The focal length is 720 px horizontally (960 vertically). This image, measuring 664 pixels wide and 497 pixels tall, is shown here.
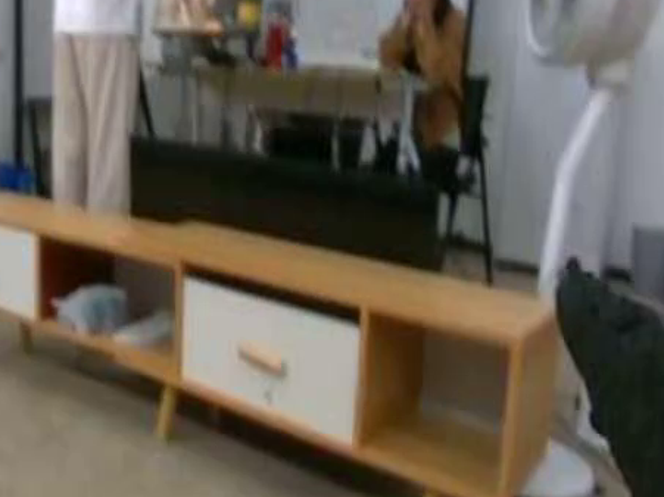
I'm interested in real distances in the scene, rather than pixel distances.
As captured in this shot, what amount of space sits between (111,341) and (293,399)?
566mm

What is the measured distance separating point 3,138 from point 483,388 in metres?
3.162

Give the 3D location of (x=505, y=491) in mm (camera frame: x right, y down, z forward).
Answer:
(293, 319, 1292)

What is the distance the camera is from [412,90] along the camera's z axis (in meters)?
3.022

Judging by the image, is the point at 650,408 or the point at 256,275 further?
the point at 256,275

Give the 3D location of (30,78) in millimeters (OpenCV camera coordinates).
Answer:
(-1718, -733, 3912)

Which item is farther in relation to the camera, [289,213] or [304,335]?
[289,213]

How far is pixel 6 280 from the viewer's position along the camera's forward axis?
6.323 ft

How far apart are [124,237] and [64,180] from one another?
97.4cm

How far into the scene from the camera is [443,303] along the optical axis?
1.463m

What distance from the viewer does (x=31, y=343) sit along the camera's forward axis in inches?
88.97

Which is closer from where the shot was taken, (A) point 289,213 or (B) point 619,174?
(A) point 289,213

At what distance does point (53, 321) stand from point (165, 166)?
0.465 metres

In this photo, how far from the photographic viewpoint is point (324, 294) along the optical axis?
1474 millimetres

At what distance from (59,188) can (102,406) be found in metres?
1.006

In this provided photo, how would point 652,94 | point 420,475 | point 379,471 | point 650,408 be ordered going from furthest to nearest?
point 652,94
point 379,471
point 420,475
point 650,408

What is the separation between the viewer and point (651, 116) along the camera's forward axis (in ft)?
13.527

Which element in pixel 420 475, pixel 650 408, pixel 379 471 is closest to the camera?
pixel 650 408

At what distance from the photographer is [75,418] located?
1.804 metres

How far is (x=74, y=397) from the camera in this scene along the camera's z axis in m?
1.919

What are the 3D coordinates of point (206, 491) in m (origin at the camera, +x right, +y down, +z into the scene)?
(-0.280, 0.407, 1.556)

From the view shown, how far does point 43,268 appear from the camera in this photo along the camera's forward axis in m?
1.886

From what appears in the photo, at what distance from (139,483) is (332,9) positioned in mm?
1728
